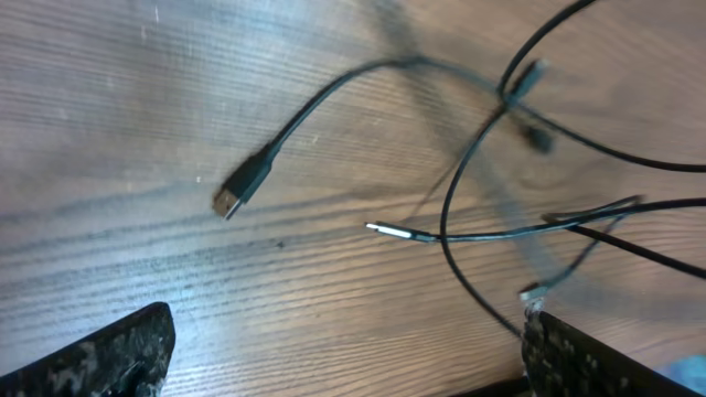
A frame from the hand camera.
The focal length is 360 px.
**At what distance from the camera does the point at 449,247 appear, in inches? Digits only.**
11.4

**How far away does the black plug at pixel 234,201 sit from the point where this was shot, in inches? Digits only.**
8.0

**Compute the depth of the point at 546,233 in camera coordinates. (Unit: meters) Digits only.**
0.338

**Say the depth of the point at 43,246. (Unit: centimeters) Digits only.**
17.1

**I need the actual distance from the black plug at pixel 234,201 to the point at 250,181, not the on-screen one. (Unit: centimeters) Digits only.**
1.5

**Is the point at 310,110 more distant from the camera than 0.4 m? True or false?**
false

